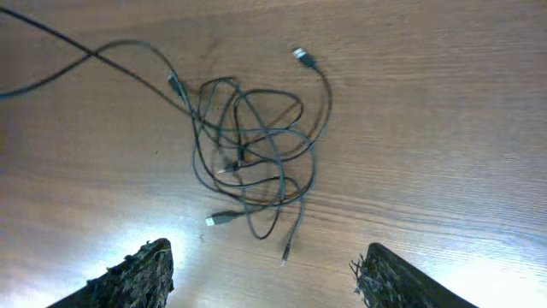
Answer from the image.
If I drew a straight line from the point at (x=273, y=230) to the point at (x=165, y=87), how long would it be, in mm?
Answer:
around 276 millimetres
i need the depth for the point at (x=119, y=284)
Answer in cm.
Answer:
around 6.4 centimetres
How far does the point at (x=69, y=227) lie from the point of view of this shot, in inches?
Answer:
around 21.1 inches
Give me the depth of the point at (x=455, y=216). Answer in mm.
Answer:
around 313 millimetres
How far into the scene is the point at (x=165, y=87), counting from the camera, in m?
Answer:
around 0.435 metres
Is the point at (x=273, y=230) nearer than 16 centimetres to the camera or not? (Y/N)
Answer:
N
